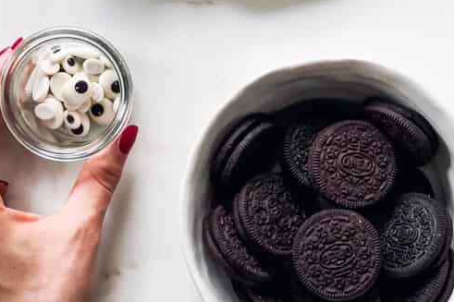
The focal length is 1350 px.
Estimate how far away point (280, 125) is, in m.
0.700
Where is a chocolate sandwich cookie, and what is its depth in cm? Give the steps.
Position in the image: (353, 163)
Edge pixels: (320, 130), (385, 196)
Apparent size = √((385 − 320)² + (196 − 130)²) = 93 px
Real size ≈ 4.6 cm
Distance = focal length × real size / apparent size = 1350 × 4.6 / 93 = 66.8 cm
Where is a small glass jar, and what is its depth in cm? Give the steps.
Position in the image: (26, 104)
Edge pixels: (35, 33), (81, 158)
Apparent size = √((81 − 35)² + (158 − 33)²) = 133 px
Real size ≈ 7.3 cm
Distance = focal length × real size / apparent size = 1350 × 7.3 / 133 = 74.1 cm
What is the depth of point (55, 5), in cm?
75.8
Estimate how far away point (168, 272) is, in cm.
74.8
